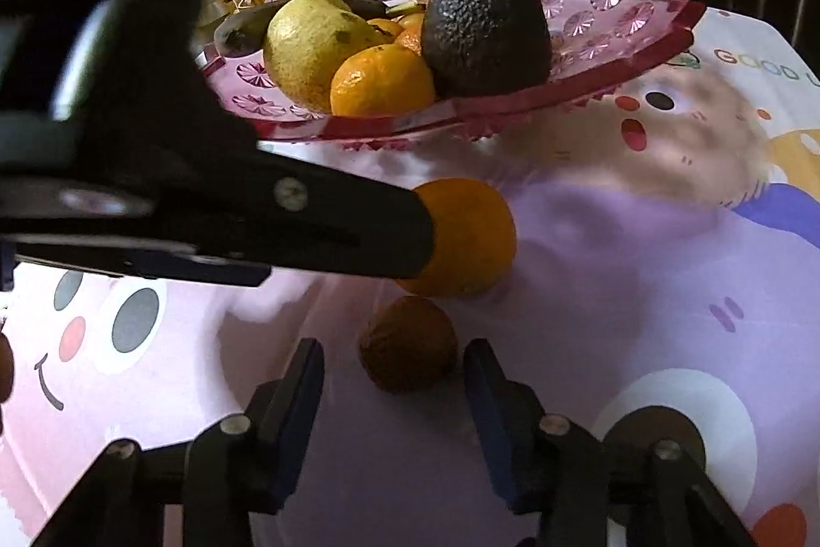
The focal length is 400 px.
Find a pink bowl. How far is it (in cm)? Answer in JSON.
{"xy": [618, 16], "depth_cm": 17.0}
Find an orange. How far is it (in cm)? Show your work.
Location: (476, 244)
Opposite edges: (451, 295), (472, 180)
Size in pixels = √((472 - 451)² + (295 - 180)²) = 117 px
Physical size ≈ 3.7 cm
Distance = focal length · physical size / size in pixels = 400 · 3.7 / 117 = 12.6 cm
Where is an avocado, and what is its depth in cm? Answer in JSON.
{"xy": [484, 34], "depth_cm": 12.9}
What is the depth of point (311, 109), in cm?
19.4
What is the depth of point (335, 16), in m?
0.16
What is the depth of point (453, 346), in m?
0.12
